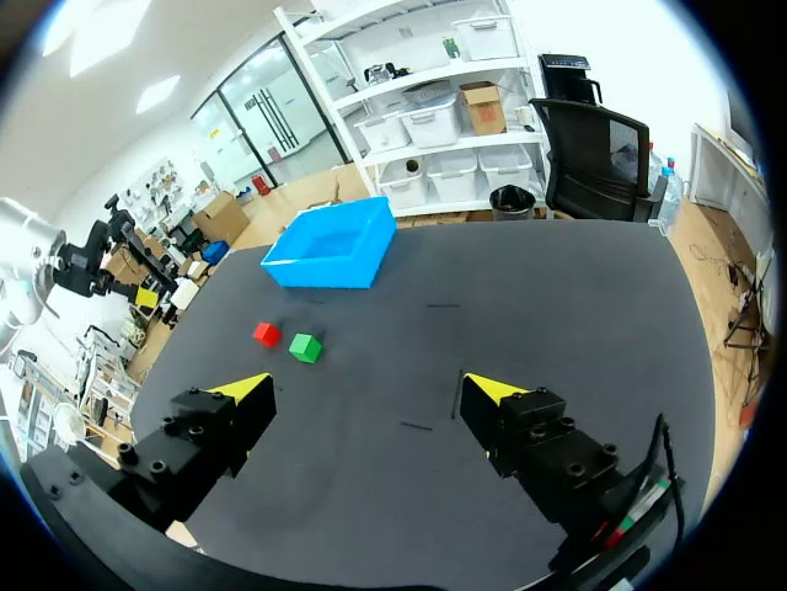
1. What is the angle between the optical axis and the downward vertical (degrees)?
45 deg
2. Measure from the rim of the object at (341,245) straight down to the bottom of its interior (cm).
7 centimetres
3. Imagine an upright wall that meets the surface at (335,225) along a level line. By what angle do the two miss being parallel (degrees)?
7 deg
